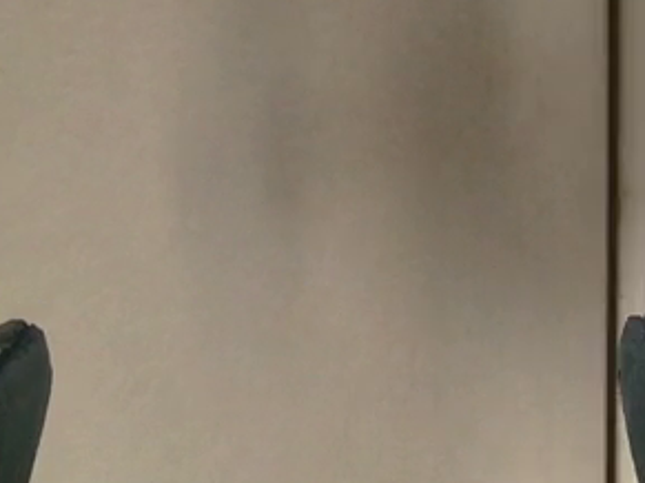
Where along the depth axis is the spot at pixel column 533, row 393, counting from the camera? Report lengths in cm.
Around 21.5 cm.
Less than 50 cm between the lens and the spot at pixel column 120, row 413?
Yes.
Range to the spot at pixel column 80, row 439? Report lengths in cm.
Around 25.0 cm.
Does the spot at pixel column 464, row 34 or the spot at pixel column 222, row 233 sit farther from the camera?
The spot at pixel column 222, row 233.
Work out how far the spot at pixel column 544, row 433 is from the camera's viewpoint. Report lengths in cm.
Around 21.9 cm.
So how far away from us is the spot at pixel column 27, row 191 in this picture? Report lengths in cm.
Around 22.7 cm.
